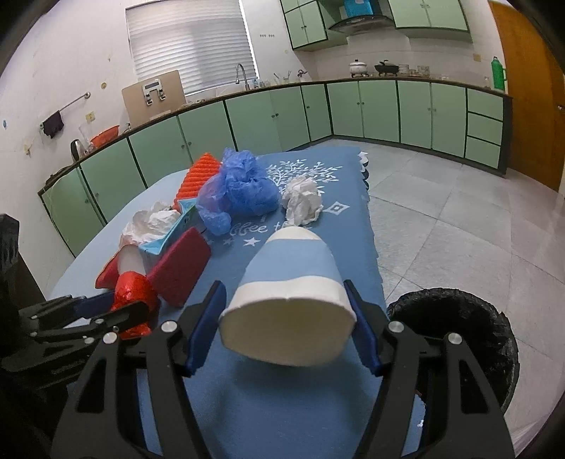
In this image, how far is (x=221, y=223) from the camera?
22.1 cm

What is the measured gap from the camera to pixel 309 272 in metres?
0.097

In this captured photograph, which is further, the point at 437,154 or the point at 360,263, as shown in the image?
the point at 437,154

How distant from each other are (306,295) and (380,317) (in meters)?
0.034

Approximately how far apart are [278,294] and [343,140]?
2632mm

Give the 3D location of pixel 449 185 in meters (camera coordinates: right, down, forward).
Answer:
(1.171, -0.325, 1.173)

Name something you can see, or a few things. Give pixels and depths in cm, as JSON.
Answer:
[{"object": "black-lined bin", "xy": [459, 318], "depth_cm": 30.7}, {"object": "blue-and-white paper cup", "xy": [290, 282], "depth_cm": 8.9}]

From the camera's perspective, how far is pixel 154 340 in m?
0.062

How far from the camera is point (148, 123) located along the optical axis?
126.0 cm

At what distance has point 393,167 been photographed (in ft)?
5.046

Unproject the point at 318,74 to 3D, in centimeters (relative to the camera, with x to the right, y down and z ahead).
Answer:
(52.0, -234.2, 259.1)

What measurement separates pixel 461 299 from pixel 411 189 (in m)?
1.116

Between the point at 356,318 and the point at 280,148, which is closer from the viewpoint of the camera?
the point at 356,318

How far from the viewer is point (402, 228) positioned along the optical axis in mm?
941

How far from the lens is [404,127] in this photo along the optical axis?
1747 millimetres

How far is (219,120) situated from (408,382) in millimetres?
1939

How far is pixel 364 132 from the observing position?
7.083ft

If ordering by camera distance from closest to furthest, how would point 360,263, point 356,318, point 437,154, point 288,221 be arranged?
point 356,318, point 360,263, point 288,221, point 437,154
